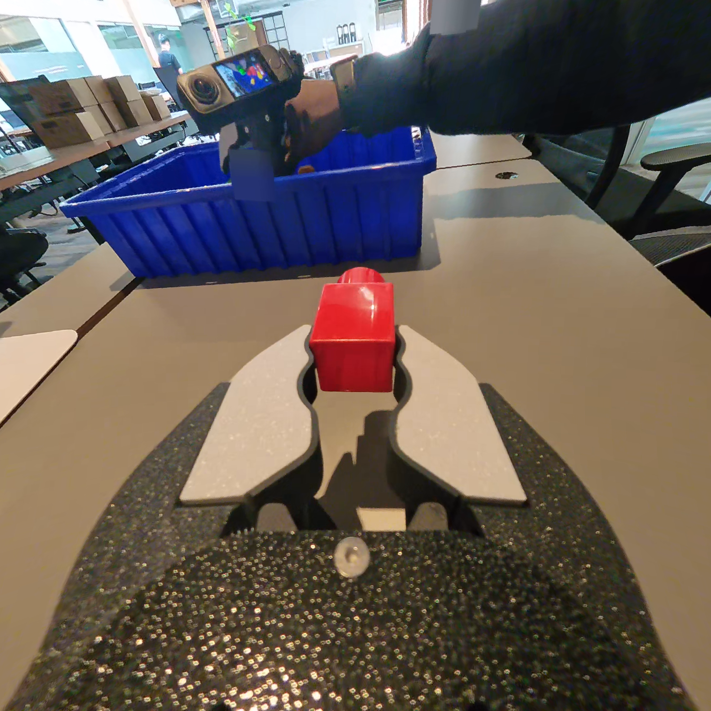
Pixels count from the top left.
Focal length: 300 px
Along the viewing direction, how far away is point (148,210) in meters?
roughly 0.335 metres
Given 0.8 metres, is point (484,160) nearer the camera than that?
yep
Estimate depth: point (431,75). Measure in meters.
roughly 0.310 metres
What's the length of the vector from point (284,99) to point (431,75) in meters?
roughly 0.156 metres
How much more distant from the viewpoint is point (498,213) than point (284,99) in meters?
roughly 0.077 metres
